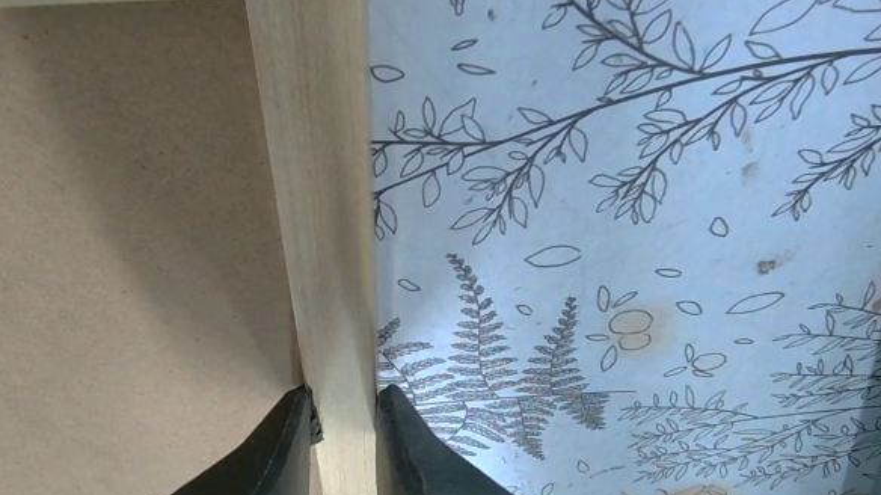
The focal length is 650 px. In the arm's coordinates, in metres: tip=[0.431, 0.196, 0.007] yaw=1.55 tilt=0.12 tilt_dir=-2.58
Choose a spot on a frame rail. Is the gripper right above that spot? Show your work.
Frame rail: pixel (325, 175)
Where the gripper would land: (342, 382)
Offset right in the picture ≈ -0.002 m
Offset up in the picture ≈ 0.056 m
Picture right, in the arm's axes = (cos(yaw), sin(yaw)) = (cos(1.55), sin(1.55)) = (0.021, 1.000)
Picture up, in the arm's axes = (-sin(yaw), cos(yaw)) = (-1.000, 0.021)
Move = offset right · picture right + offset up · picture up = -0.002 · (0.021, 1.000) + 0.056 · (-1.000, 0.021) = (-0.056, -0.001) m
Goal = tip + move = (0.431, 0.196) + (-0.056, -0.001) = (0.375, 0.195) m
Length of the move = √((-0.056)² + (-0.001)²) = 0.056 m
Lined up (within 0.02 m)? 0.056 ≥ 0.02, so no
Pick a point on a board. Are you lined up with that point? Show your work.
Board: pixel (0, 221)
Where the gripper would land: (342, 382)
Offset right in the picture ≈ -0.064 m
Offset up in the picture ≈ 0.047 m
Picture right, in the arm's axes = (cos(yaw), sin(yaw)) = (cos(1.55), sin(1.55)) = (0.021, 1.000)
Picture up, in the arm's axes = (-sin(yaw), cos(yaw)) = (-1.000, 0.021)
Move = offset right · picture right + offset up · picture up = -0.064 · (0.021, 1.000) + 0.047 · (-1.000, 0.021) = (-0.048, -0.063) m
Goal = tip + move = (0.431, 0.196) + (-0.048, -0.063) = (0.383, 0.133) m
Length of the move = √((-0.048)² + (-0.063)²) = 0.079 m
Lined up (within 0.02 m)? 0.079 ≥ 0.02, so no
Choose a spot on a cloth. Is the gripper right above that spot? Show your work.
Cloth: pixel (679, 175)
Where the gripper would land: (342, 382)
Offset right in the picture ≈ 0.060 m
Offset up in the picture ≈ 0.055 m
Picture right, in the arm's axes = (cos(yaw), sin(yaw)) = (cos(1.55), sin(1.55)) = (0.021, 1.000)
Picture up, in the arm's axes = (-sin(yaw), cos(yaw)) = (-1.000, 0.021)
Move = offset right · picture right + offset up · picture up = 0.060 · (0.021, 1.000) + 0.055 · (-1.000, 0.021) = (-0.054, 0.061) m
Goal = tip + move = (0.431, 0.196) + (-0.054, 0.061) = (0.377, 0.257) m
Length of the move = √((-0.054)² + 0.061²) = 0.081 m
Lined up (within 0.02 m)? 0.081 ≥ 0.02, so no
